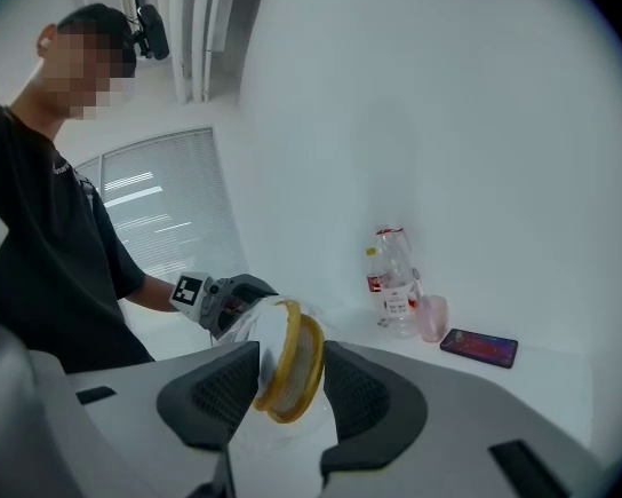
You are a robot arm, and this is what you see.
From the spot at pixel (324, 115), how far is the spot at pixel (343, 285) (centimetres)? Return JSON.
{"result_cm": 64.2}
From the spot at pixel (365, 191), how far is the spot at pixel (198, 245) (centimetres)? Return JSON.
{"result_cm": 133.8}
From the spot at pixel (453, 260), how far is the spot at pixel (249, 250) (centimetres)? Return JSON.
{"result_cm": 133.2}
Check which of the spot at pixel (249, 250) and the spot at pixel (324, 115) is farther from the camera. Return JSON.
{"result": "spot at pixel (249, 250)"}
Tell me the distance between the camera and the spot at pixel (222, 238). Answer in centimetres. Return JSON.
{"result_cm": 133.0}
The spot at pixel (365, 191) further away than the spot at pixel (453, 260)? Return JSON.
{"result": true}
Say which is more distant from the camera: the spot at pixel (198, 245) or the spot at pixel (343, 285). Return JSON.
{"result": "spot at pixel (198, 245)"}
